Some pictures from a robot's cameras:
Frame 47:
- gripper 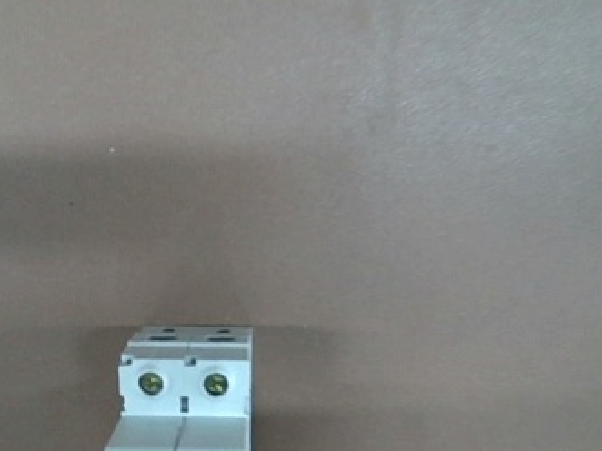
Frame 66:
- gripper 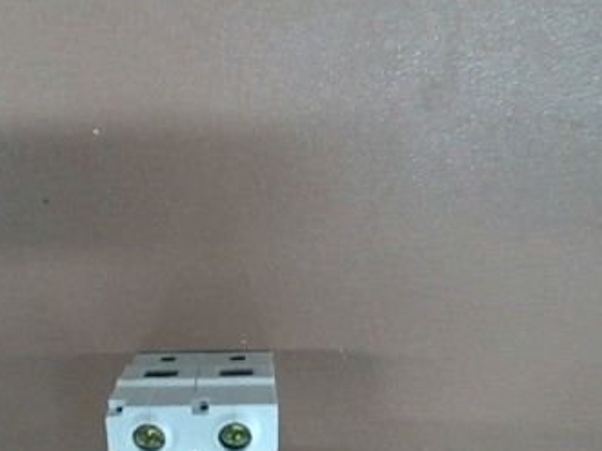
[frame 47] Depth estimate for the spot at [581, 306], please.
Roughly 233mm from the viewpoint.
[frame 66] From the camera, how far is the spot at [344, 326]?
183mm.
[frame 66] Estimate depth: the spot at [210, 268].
Maybe 179mm.
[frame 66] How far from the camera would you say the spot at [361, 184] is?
Estimated at 178mm.
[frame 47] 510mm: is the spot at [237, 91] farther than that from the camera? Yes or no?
no
